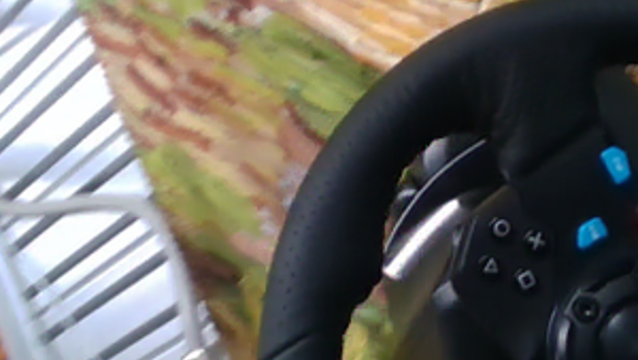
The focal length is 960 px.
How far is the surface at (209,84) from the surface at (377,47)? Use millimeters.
About 139 millimeters, straight-line.
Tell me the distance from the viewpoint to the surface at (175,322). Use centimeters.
Looks like 71.2 centimeters.
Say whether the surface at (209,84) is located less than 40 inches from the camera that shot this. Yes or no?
yes
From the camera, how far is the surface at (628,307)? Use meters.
0.328 meters from the camera.
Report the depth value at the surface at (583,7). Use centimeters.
Estimated at 34.1 centimeters.
